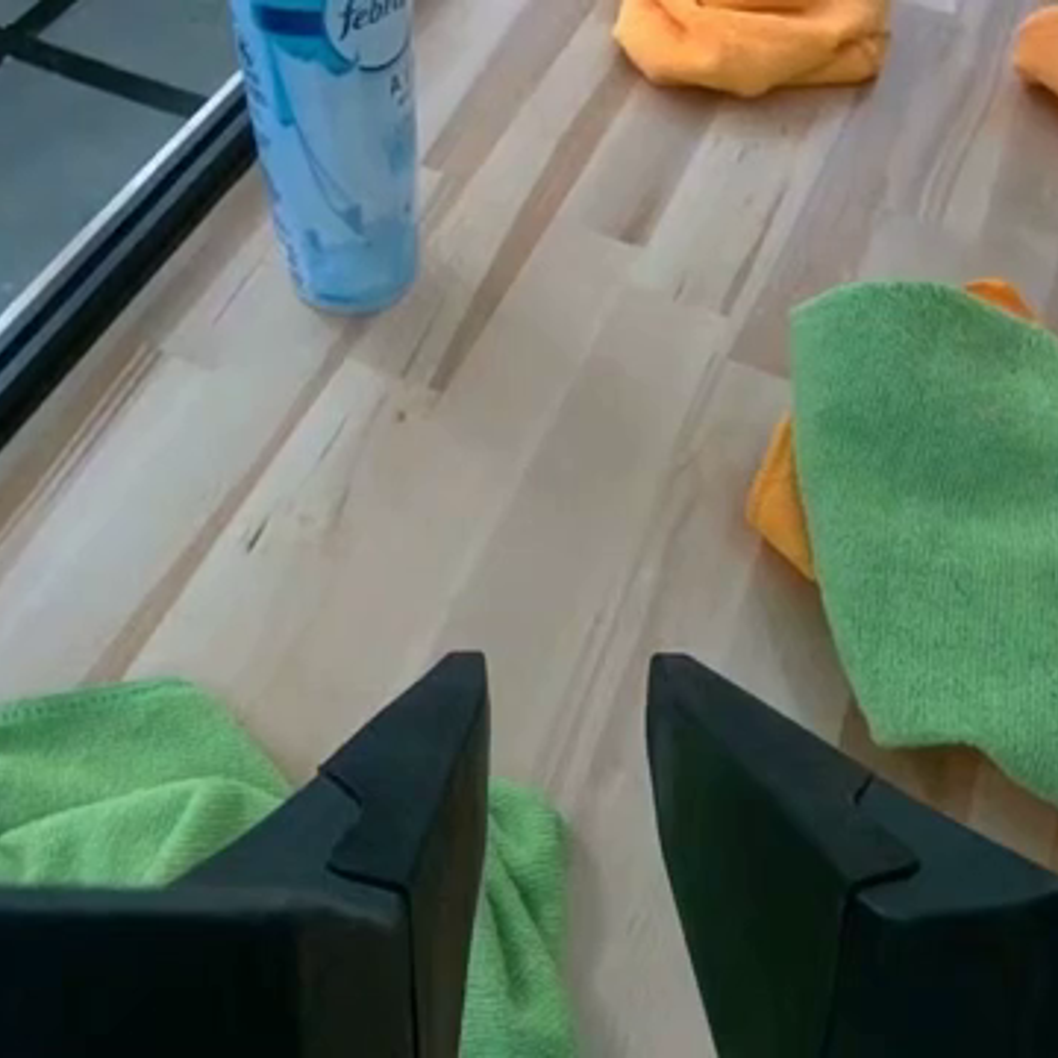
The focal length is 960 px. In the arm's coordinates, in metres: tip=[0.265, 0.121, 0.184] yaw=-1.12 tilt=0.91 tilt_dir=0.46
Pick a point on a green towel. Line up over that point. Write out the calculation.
Green towel: at (107, 794)
Where the gripper would land: (542, 952)
Offset right in the picture: about -0.129 m
Offset up in the picture: about 0.045 m
Picture right, in the arm's axes = (cos(yaw), sin(yaw)) = (cos(-1.12), sin(-1.12)) = (0.436, -0.900)
Picture up, in the arm's axes = (-sin(yaw), cos(yaw)) = (0.900, 0.436)
Move = offset right * picture right + offset up * picture up = -0.129 * (0.436, -0.900) + 0.045 * (0.900, 0.436) = (-0.016, 0.136) m
Goal = tip + move = (0.265, 0.121) + (-0.016, 0.136) = (0.249, 0.257) m
Distance to move = sqrt((-0.016)^2 + 0.136^2) = 0.137 m
Lined up before moving (within 0.02 m)? 0.137 >= 0.02, so no
